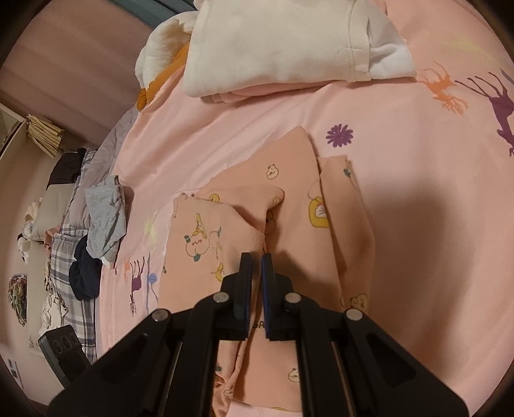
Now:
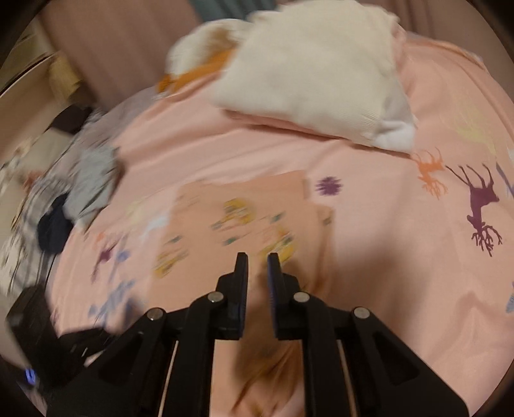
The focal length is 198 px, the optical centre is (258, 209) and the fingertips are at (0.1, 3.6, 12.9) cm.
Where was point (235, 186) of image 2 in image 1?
[239, 167]
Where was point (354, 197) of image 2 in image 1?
[370, 138]
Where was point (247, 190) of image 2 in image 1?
[252, 167]
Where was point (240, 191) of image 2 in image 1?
[244, 171]
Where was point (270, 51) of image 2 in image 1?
[223, 21]
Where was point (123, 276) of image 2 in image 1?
[157, 298]
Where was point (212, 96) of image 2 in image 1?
[182, 89]
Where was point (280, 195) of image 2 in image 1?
[287, 159]
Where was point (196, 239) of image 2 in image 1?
[212, 237]
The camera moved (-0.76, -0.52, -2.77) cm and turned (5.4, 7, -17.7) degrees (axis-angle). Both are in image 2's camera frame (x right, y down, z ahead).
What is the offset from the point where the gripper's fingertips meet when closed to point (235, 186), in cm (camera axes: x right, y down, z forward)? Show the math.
In image 1: (239, 167)
Lens distortion: small
Corrected for the turn = (239, 167) rotated by (-5.4, -7, 17.7) degrees = (226, 178)
Parallax in x = 226 - 235 = -9 px, too small to triangulate
Estimated depth ≈ 22.5 cm
Right of the camera = (x - centre x) · depth / focal length = (235 - 258) · 22.5 / 198 = -2.6 cm
Down from the camera = (y - centre y) · depth / focal length = (186 - 209) · 22.5 / 198 = -2.6 cm
Offset = (right, down, depth) - fingertips = (-2.6, -2.6, 22.5) - (0.1, 3.6, 12.9) = (-2.7, -6.2, 9.6) cm
Would the fingertips close on that exact spot? no
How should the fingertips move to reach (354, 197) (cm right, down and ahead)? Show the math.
In image 1: (370, 138)
Lens distortion: too large to triangulate
Estimated depth ≈ 17.4 cm
Right of the camera ≈ 9.3 cm
Down from the camera ≈ -1.2 cm
Offset = (right, down, depth) - fingertips = (9.3, -1.2, 17.4) - (0.1, 3.6, 12.9) = (9.2, -4.8, 4.5) cm
Would the fingertips close on that exact spot? no
